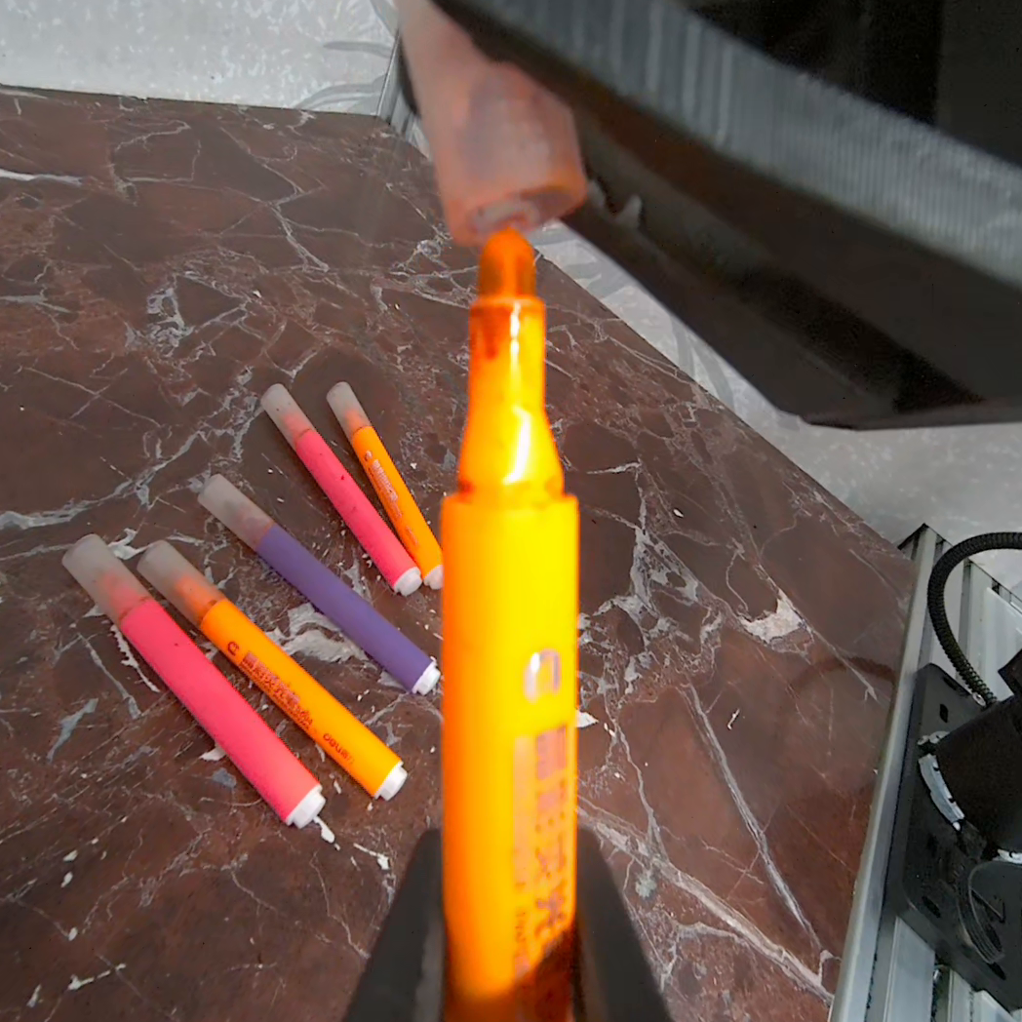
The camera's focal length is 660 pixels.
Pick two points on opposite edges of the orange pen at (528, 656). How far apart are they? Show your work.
True size ≈ 1.4 cm
Edges: (443, 656), (576, 656)
Size in the image = 576 - 443 = 133 px
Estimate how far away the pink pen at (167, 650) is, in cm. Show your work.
True size ≈ 13.4 cm
Edges: (74, 545), (315, 817)
Size in the image = sqrt((315 - 74)^2 + (817 - 545)^2) = 363 px
Depth = focal length * true size / size in the image = 660 * 13.4 / 363 = 24.4 cm
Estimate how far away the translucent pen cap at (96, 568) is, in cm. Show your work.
True size ≈ 3.4 cm
Edges: (75, 544), (132, 610)
Size in the image = sqrt((132 - 75)^2 + (610 - 544)^2) = 87 px
Depth = focal length * true size / size in the image = 660 * 3.4 / 87 = 25.8 cm
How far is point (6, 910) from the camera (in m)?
0.19
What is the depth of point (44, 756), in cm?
21.5
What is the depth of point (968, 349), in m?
0.07
